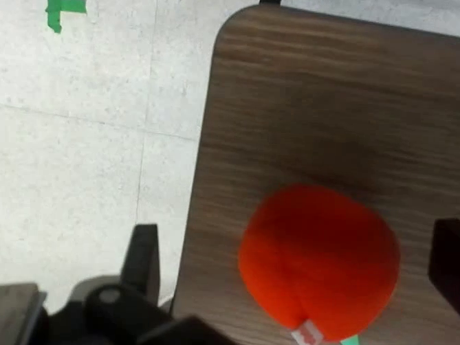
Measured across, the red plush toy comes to 5.0 cm.
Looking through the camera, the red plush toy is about 15.2 cm away.
